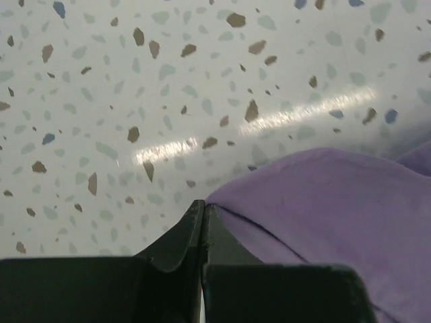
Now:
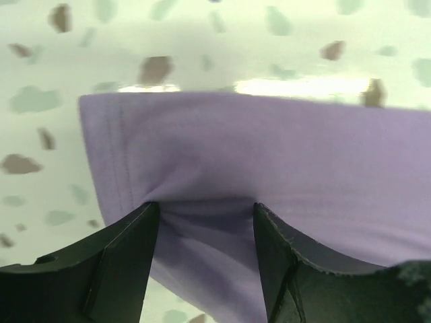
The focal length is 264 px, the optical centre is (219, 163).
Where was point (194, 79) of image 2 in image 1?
[63, 50]
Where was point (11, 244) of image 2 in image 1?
[1, 148]
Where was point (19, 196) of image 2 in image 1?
[3, 122]
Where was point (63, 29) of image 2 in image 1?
[11, 45]
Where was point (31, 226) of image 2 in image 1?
[8, 136]
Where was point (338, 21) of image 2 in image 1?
[112, 10]
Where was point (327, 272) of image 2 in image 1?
on the gripper
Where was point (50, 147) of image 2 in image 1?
[12, 95]
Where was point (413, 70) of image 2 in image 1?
[152, 19]
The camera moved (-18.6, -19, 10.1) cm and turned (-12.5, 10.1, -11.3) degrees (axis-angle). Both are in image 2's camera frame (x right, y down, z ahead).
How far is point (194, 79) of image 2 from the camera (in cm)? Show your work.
In image 1: (63, 50)
Lens distortion: small
Corrected for the turn = (63, 50) rotated by (12.5, -10.1, 11.3) degrees = (0, -95)
Disparity in x = 0 - 194 = -194 px
Pixels from centre = 0 - 219 = -219 px
Depth = (focal length * move right - pixels from centre * move ahead) / disparity = (264 * (-18.6) - (-219) * 10.1) / (-194) = (-4910.4 - (-2211.9)) / (-194) = -2698.5 / (-194) = 13.9 cm
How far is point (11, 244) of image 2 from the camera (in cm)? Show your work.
In image 1: (1, 148)
Lens distortion: small
Corrected for the turn = (1, 148) rotated by (12.5, -10.1, 11.3) degrees = (-94, 19)
Disparity in y = 19 - 244 = -225 px
Pixels from centre = 19 - 163 = -144 px
Depth = (focal length * move down - pixels from centre * move ahead) / disparity = (264 * (-19) - (-144) * 10.1) / (-225) = (-5016 - (-1454.4)) / (-225) = -3561.6 / (-225) = 15.8 cm
